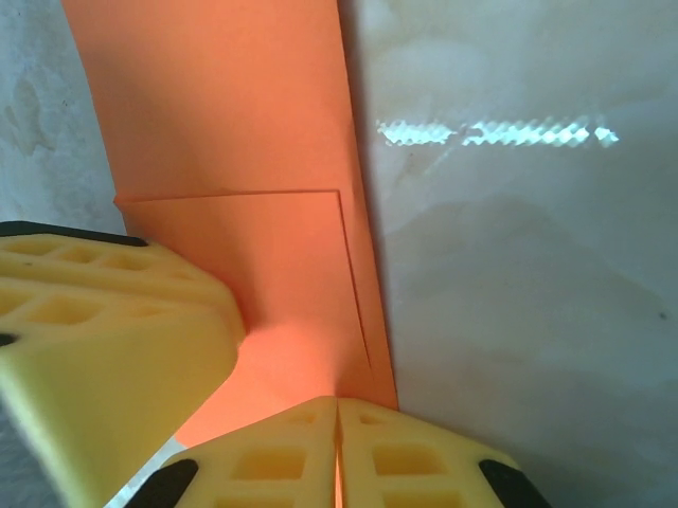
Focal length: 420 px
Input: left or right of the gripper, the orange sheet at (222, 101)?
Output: left
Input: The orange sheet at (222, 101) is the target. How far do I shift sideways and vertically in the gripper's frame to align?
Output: left 2.3 cm; up 6.5 cm
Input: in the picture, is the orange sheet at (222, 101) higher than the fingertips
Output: yes
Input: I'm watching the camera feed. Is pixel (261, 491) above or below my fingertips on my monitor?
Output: below
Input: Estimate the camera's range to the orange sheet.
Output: about 8.2 cm
